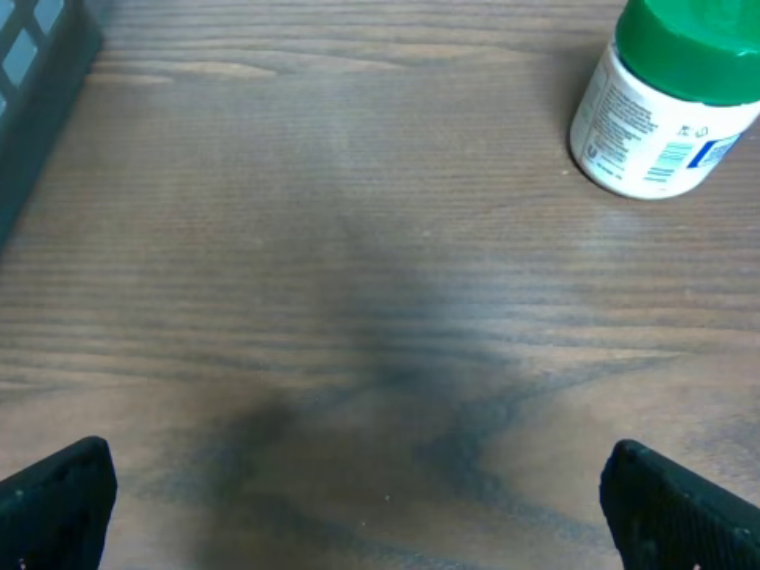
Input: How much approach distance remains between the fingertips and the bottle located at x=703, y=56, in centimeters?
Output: To be level with the bottle located at x=703, y=56, the gripper must still advance 12.5 cm.
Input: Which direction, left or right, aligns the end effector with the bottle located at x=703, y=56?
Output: The bottle located at x=703, y=56 lies to the gripper's right.
